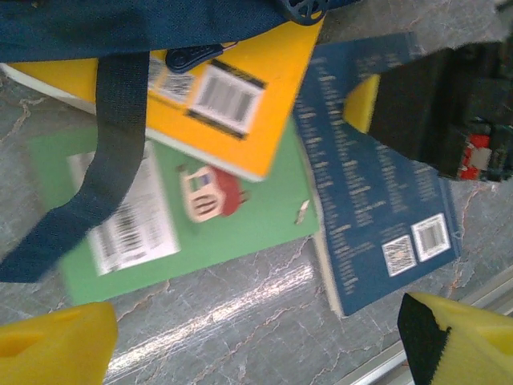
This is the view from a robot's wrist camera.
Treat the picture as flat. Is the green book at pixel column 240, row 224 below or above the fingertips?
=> The green book at pixel column 240, row 224 appears above the fingertips in the picture.
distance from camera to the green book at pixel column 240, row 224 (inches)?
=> It's about 8 inches away.
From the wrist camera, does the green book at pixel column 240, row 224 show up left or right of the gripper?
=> left
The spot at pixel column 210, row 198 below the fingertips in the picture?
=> No.
